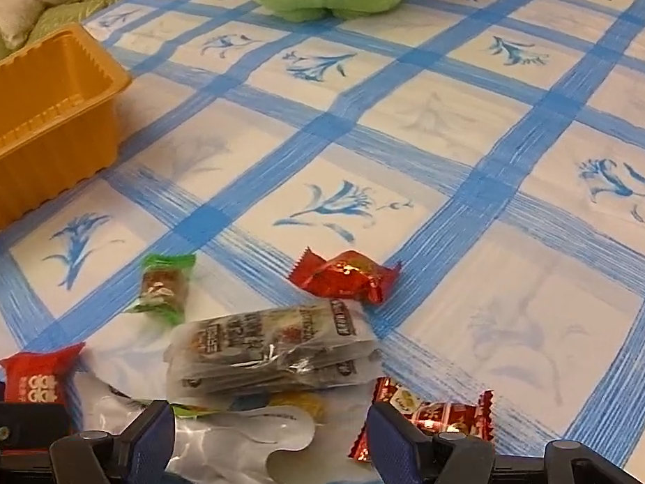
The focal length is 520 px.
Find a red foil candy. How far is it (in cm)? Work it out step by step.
Location: (349, 275)
Edges: (293, 269), (394, 280)
Size in pixels = sqrt((394 - 293)^2 + (280 - 269)^2) = 102 px
Real size ≈ 4.7 cm
Distance from the camera = focal length * real size / size in pixels = 520 * 4.7 / 102 = 24.0 cm
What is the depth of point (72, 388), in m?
0.235
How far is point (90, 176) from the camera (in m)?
0.361
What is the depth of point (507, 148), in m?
0.284
